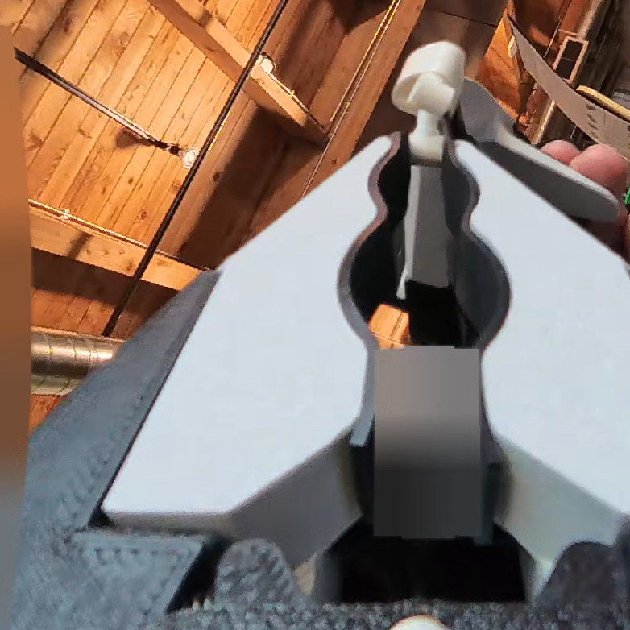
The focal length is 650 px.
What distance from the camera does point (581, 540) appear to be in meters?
0.07

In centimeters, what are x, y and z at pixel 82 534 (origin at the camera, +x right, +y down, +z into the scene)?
(-2.1, 2.0, 7.1)

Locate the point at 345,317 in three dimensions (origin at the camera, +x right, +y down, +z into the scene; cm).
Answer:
(0.5, 0.0, 8.9)

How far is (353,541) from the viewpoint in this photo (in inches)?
8.08

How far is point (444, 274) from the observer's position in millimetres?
191

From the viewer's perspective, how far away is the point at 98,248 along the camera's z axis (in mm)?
3362

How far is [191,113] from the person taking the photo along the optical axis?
12.665 ft

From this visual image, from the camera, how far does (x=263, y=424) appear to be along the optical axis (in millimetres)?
78

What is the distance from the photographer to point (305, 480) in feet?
0.24

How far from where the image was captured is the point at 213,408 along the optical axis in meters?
0.08

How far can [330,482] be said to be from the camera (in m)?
0.07
